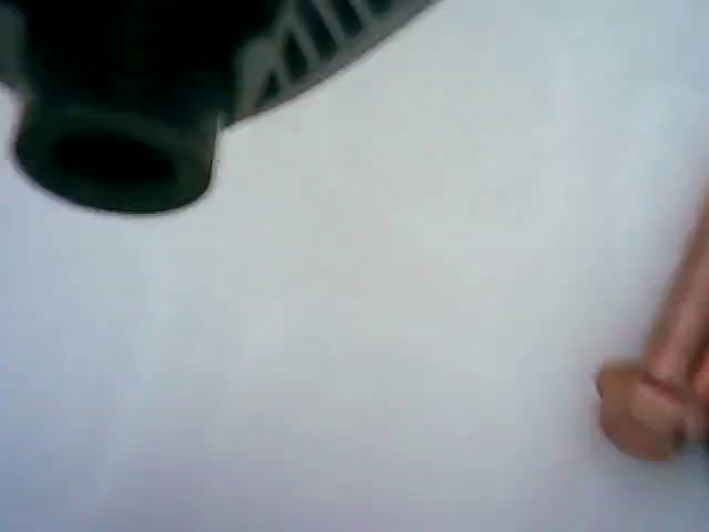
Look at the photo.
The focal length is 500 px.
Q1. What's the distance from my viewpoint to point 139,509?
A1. Its depth is about 0.247 meters.

